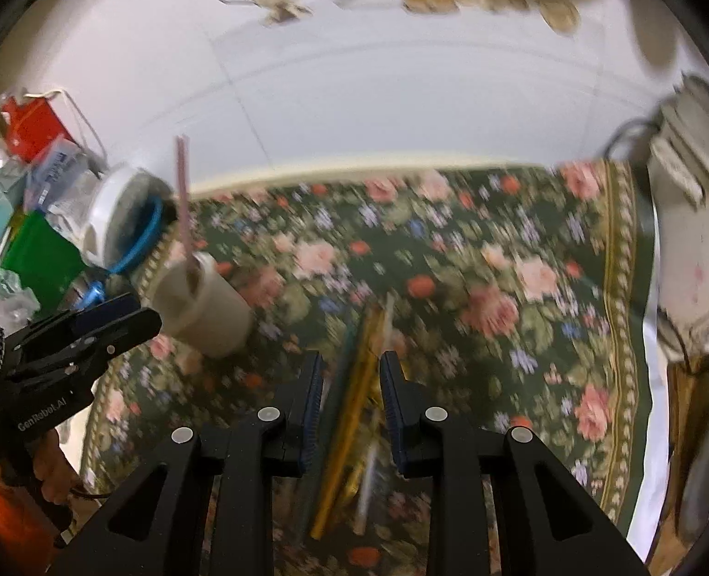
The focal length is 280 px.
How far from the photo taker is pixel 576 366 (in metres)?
0.21

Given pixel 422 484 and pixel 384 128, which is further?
pixel 384 128

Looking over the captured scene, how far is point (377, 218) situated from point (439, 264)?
0.332 feet

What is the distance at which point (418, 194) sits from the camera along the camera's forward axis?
0.35m

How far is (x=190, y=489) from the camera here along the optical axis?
0.05 m

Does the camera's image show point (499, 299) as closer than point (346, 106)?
Yes

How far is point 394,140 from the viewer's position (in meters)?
0.32

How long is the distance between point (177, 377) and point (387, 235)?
12.51 inches

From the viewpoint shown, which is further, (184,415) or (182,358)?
(182,358)

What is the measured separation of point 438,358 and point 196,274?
25.2 centimetres

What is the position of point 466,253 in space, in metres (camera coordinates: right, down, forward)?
(0.126, -0.038, 0.302)

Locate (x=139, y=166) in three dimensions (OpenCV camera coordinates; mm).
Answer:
(-404, -232, 387)

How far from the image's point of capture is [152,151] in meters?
0.36

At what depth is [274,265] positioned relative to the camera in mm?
348

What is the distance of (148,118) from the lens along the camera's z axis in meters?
0.29

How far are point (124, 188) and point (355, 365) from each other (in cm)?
42.5

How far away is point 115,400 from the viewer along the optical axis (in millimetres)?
293

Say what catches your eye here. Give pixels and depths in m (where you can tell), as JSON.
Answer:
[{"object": "cup", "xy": [200, 304], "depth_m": 0.227}, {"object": "red bag", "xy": [29, 125]}, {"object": "white tiled wall", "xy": [356, 101], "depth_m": 0.280}]
